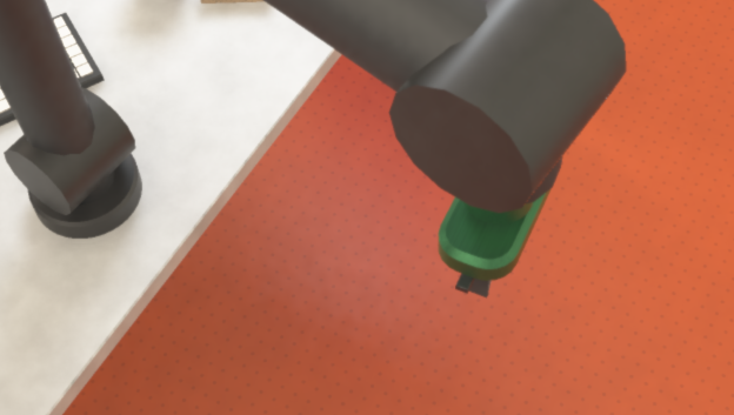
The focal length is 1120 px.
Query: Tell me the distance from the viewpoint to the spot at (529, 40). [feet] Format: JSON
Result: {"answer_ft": 2.1}
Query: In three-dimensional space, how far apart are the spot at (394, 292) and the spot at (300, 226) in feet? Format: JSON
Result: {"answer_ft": 0.8}
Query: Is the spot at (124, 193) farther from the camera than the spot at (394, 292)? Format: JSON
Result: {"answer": false}
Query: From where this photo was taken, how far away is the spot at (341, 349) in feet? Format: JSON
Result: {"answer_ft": 7.2}
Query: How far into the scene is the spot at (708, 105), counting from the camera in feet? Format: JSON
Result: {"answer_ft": 8.2}
